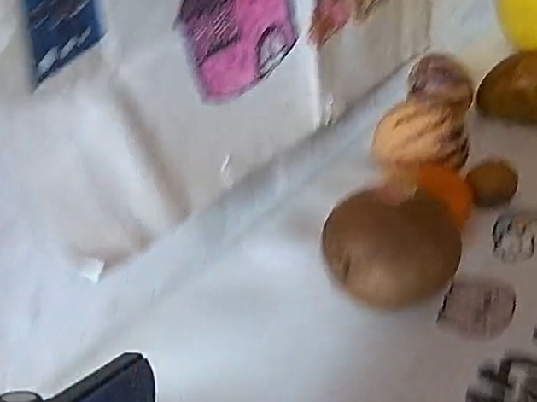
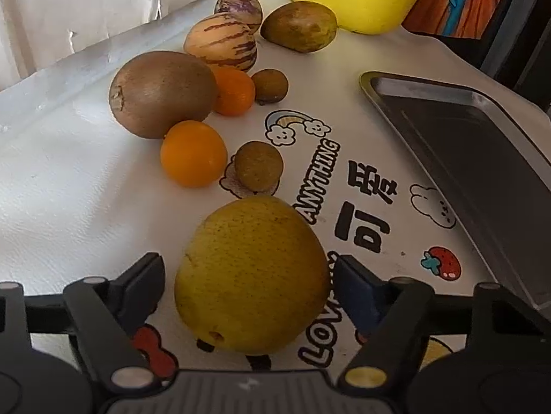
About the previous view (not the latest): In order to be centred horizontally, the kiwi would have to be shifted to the left.
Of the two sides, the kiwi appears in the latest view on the left.
